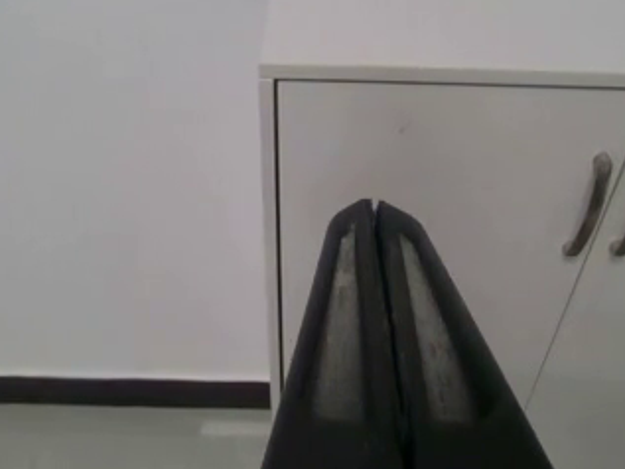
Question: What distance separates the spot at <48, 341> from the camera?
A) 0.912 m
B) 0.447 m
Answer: A

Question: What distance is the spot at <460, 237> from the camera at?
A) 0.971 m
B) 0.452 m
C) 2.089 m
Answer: B

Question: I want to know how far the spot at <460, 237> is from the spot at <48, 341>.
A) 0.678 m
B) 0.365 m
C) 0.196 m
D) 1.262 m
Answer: A

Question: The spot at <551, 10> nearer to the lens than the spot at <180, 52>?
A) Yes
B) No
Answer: A

